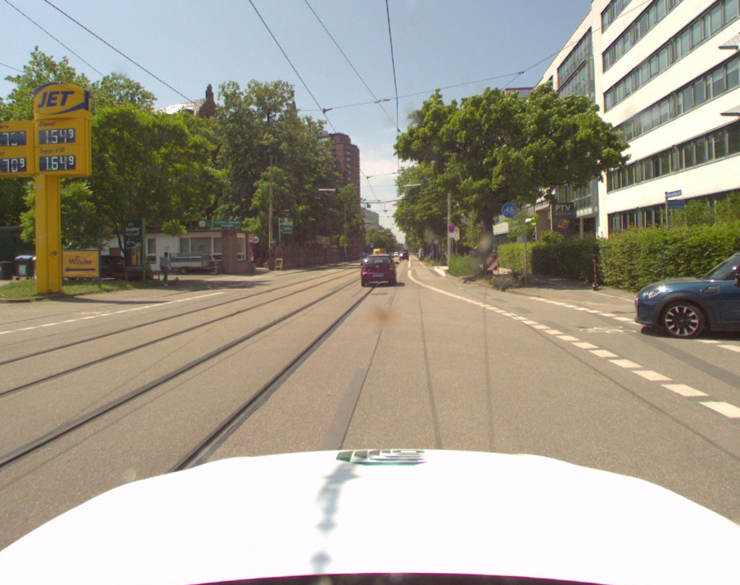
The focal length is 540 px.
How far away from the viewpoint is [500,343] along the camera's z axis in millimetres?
8917

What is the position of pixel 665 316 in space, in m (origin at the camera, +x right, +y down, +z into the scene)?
(4.93, 0.37, 9.06)

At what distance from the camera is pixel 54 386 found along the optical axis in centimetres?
665

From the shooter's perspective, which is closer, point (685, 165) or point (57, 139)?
point (57, 139)

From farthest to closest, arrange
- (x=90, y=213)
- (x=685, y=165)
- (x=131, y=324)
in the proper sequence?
(x=685, y=165) > (x=90, y=213) > (x=131, y=324)

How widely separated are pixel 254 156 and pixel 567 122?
45.9m

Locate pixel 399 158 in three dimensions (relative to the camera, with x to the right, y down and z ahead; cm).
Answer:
(167, -748, 2991)

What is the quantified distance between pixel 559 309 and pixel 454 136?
11293 millimetres

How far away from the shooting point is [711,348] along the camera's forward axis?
807cm

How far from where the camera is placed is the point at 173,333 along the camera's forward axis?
11258 millimetres

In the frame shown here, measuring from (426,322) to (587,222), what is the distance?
42080 mm

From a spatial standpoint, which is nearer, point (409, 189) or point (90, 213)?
point (90, 213)

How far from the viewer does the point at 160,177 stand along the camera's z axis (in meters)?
32.0

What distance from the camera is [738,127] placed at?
2677cm

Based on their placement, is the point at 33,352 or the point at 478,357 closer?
the point at 478,357

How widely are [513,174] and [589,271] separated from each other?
5.31 metres

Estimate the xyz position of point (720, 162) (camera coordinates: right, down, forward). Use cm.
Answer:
(1721, -635, 2599)

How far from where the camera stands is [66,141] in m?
20.0

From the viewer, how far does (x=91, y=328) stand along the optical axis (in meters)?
12.5

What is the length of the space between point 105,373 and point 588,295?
47.1ft

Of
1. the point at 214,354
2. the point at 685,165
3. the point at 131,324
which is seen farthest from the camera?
the point at 685,165

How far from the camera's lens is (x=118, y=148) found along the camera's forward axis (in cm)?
2828

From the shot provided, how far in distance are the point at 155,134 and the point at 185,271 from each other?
1330 centimetres
